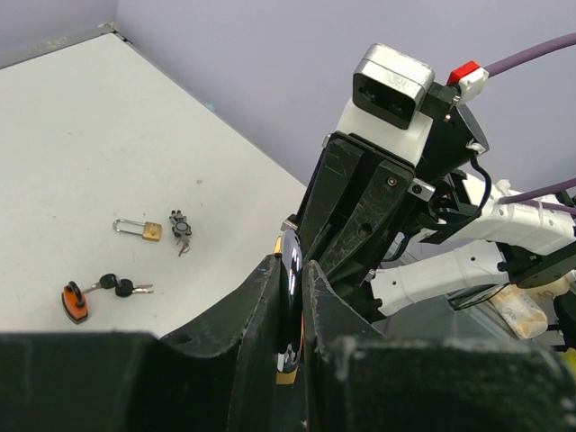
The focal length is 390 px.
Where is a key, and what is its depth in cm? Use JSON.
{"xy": [126, 290], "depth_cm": 57.7}
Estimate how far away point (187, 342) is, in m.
0.070
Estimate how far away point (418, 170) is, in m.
0.312
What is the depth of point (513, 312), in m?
0.978
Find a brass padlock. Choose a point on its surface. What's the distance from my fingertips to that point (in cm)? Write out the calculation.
Where the fingertips would meet: at (292, 265), depth: about 14.9 cm
Brass padlock: at (152, 229), depth: about 65.0 cm
Ahead = object depth - fingertip depth = 65.0 - 14.9 = 50.1 cm
Right of the fingertips: about -25.1 cm
Down from the fingertips: about -0.3 cm
Distance = sqrt(ahead^2 + right^2 + down^2) = sqrt(50.1^2 + (-25.1)^2 + (-0.3)^2) = 56.0 cm
